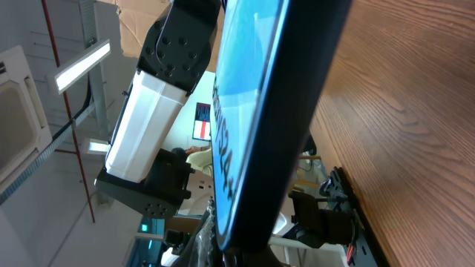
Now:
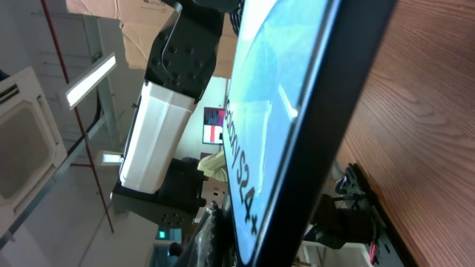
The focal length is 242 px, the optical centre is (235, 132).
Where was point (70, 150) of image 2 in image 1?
[55, 136]
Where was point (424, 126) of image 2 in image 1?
[408, 135]
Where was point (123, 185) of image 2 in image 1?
[108, 172]
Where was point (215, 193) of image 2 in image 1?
[201, 187]
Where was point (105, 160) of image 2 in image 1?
[91, 148]
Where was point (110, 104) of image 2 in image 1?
[101, 92]
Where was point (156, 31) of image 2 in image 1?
[152, 20]
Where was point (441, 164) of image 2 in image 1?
[420, 172]
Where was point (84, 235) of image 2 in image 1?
[64, 223]
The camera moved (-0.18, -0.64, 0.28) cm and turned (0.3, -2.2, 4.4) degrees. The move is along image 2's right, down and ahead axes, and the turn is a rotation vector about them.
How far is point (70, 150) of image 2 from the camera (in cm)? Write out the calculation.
Match in image 1: (55, 136)
Lens distortion: small
Corrected for the turn = (55, 136) rotated by (-0.3, 2.2, -4.4) degrees = (70, 150)
Disparity in x = 70 − 70 = 0 px, too small to triangulate
Estimated depth ≈ 303.2 cm
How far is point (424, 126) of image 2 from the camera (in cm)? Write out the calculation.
Match in image 1: (408, 135)
Lens distortion: small
Corrected for the turn = (408, 135) rotated by (-0.3, 2.2, -4.4) degrees = (422, 122)
Disparity in y = 122 − 126 = -4 px, too small to triangulate
Estimated depth ≈ 38.6 cm
